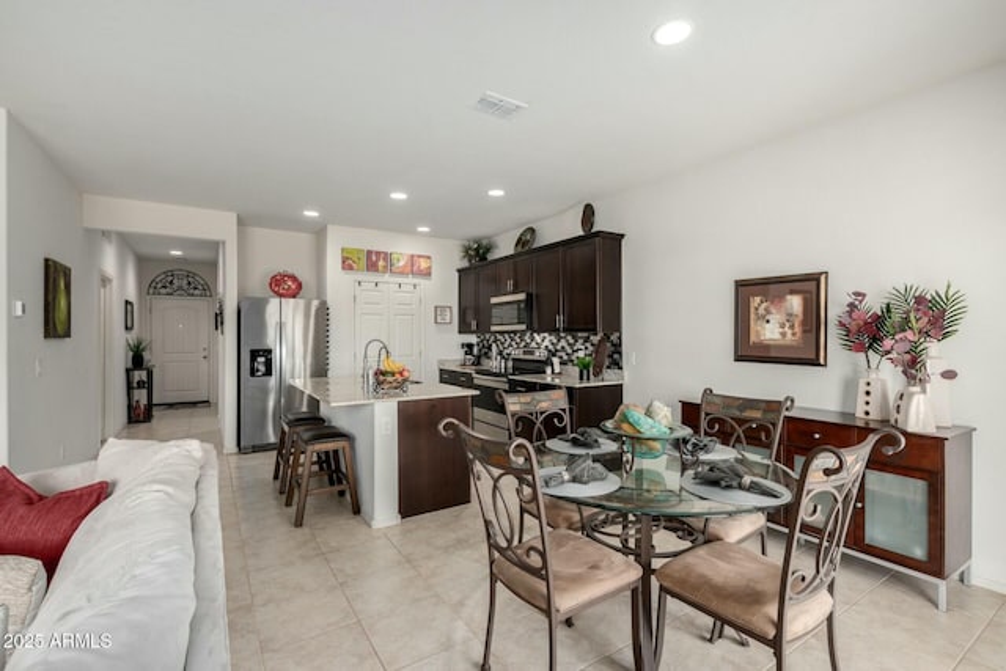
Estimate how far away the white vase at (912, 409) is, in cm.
246.1
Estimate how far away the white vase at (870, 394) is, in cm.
276.6
